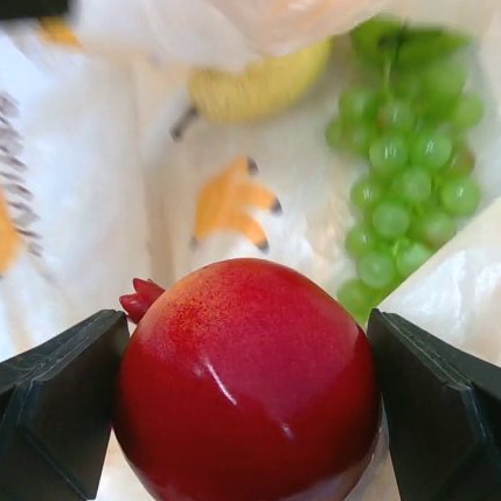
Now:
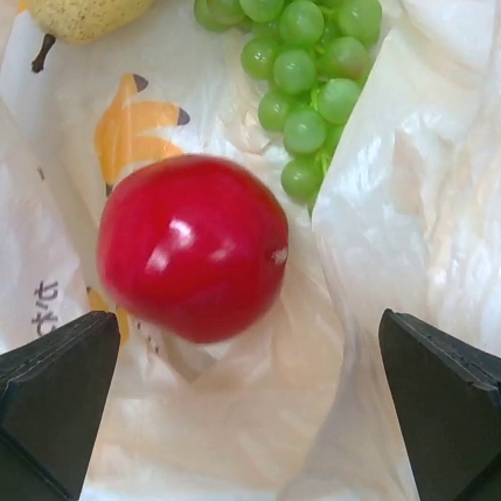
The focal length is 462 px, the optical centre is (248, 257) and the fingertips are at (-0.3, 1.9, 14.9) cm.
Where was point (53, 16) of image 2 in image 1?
[204, 99]
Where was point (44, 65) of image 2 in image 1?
[183, 136]
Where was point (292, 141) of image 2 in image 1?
[362, 274]
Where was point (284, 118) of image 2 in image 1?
[364, 250]
